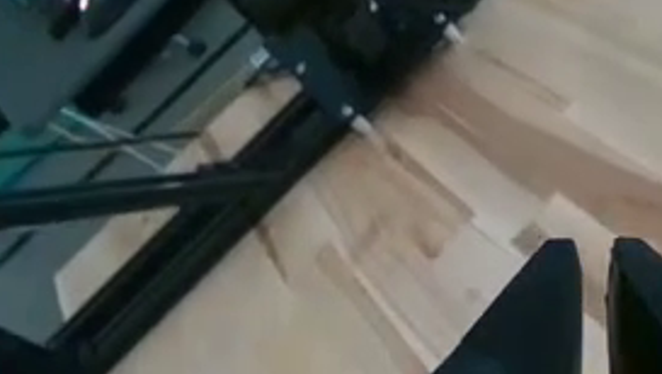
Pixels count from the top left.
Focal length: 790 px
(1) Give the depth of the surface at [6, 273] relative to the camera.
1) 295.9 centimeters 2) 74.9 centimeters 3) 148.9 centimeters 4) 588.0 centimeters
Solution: 1)
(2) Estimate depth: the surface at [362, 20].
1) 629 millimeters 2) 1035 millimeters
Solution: 1)
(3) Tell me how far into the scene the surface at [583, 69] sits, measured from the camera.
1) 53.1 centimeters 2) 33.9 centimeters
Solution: 1)
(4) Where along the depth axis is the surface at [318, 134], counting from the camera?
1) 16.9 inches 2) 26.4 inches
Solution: 2)
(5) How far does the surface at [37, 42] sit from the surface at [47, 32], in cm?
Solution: 2.2 centimeters
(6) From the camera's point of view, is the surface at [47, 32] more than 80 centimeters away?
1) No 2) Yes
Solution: 2)
